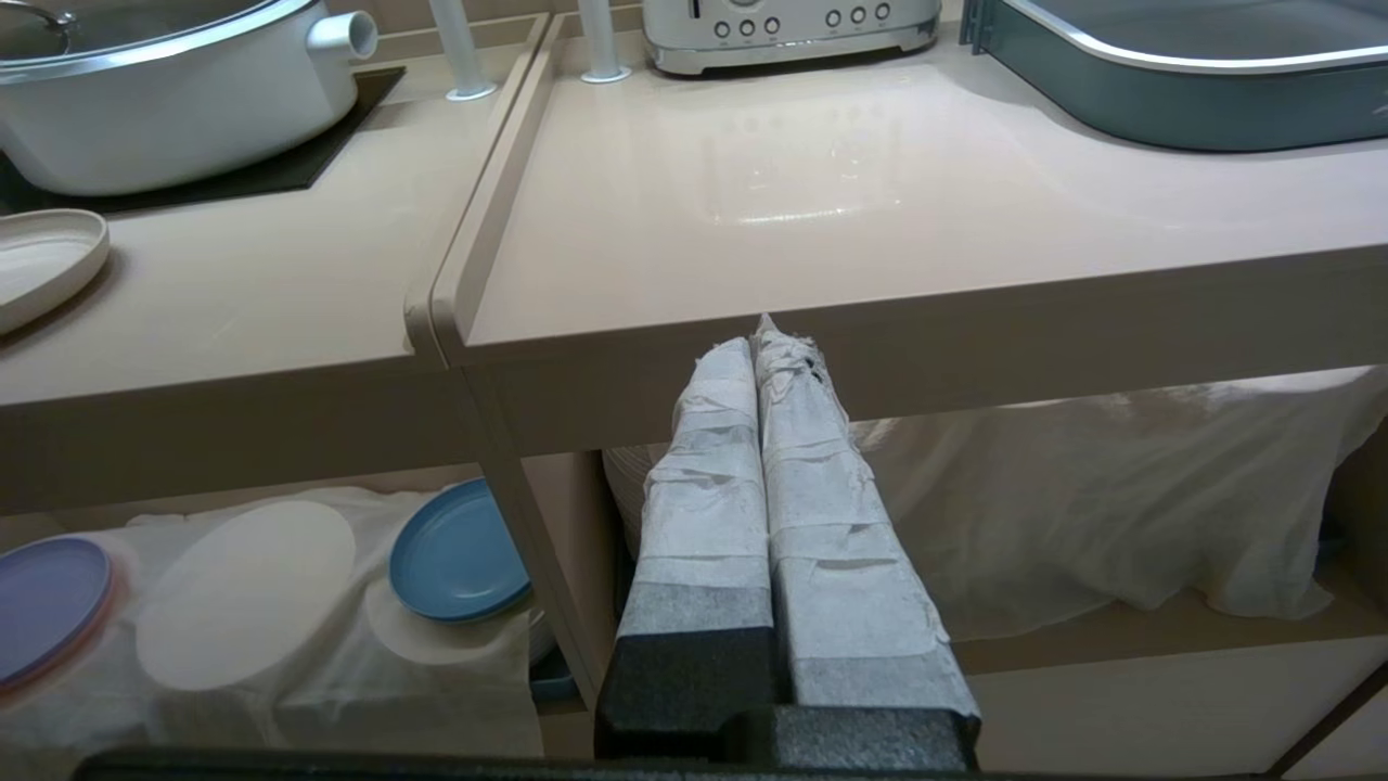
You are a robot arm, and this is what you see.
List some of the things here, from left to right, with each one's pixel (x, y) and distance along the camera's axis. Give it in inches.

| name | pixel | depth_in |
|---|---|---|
| white plate | [47, 257] | 22.0 |
| purple plate | [51, 590] | 32.6 |
| white plate | [243, 599] | 31.2 |
| white pot | [255, 84] | 24.4 |
| black induction cooktop | [299, 167] | 25.4 |
| white plastic sheet | [367, 680] | 28.6 |
| blue plate | [457, 559] | 31.1 |
| white plastic sheet | [1019, 519] | 26.8 |
| gray roasting pan | [1212, 75] | 17.7 |

